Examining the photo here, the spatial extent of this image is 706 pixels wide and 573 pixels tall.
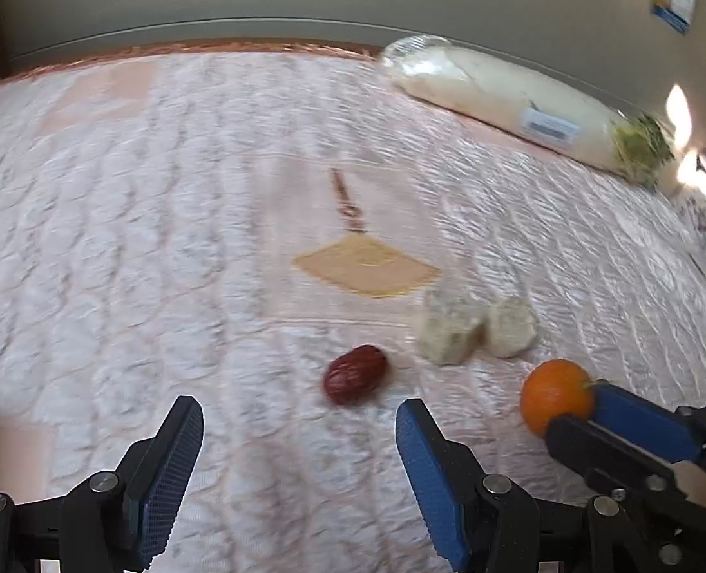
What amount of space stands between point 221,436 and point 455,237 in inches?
6.78

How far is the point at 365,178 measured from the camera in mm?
255

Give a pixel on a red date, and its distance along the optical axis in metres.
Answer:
(356, 375), 0.150 metres

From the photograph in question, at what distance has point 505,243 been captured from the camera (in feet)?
0.794

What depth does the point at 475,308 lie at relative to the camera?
0.583 feet

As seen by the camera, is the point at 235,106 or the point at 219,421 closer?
the point at 219,421

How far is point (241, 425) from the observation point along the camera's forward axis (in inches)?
5.55

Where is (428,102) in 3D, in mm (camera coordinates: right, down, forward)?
(78, -179, 353)

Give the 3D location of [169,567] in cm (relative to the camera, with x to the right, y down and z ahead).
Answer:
(-6.0, 9.7, 10.0)

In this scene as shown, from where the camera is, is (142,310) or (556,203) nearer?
(142,310)

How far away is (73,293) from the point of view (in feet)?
0.520

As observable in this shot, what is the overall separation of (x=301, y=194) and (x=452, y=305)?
11.3cm

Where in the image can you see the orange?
(556, 395)

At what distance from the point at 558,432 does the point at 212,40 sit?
51.8cm

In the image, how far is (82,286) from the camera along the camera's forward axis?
0.162 meters

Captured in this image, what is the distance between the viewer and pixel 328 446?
143 millimetres

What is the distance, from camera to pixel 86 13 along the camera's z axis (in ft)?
1.356

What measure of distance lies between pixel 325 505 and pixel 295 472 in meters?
0.017

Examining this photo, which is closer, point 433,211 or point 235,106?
point 433,211
